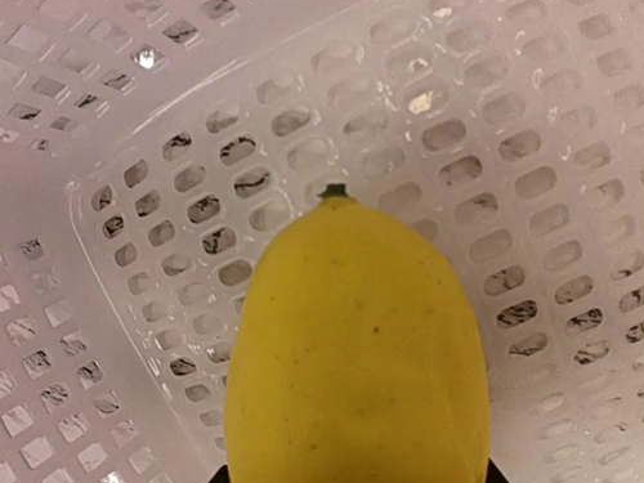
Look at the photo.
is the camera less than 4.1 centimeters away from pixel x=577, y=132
no
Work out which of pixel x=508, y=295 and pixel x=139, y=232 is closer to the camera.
pixel x=508, y=295
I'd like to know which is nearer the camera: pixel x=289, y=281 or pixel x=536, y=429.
pixel x=289, y=281
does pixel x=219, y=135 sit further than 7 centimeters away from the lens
yes
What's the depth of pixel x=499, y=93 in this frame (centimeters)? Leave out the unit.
9.5
